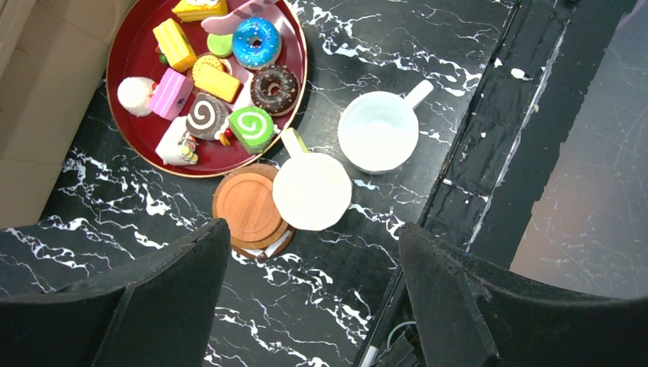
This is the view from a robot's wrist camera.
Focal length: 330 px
Ranking pixel (x=390, y=240) and pixel (x=321, y=219) by depth, the farther comes out as pixel (x=390, y=240).
Between pixel (x=31, y=116) and pixel (x=147, y=311), the one that comes first in depth is pixel (x=147, y=311).
Looking through the camera, pixel (x=244, y=191) is about 43 cm away.
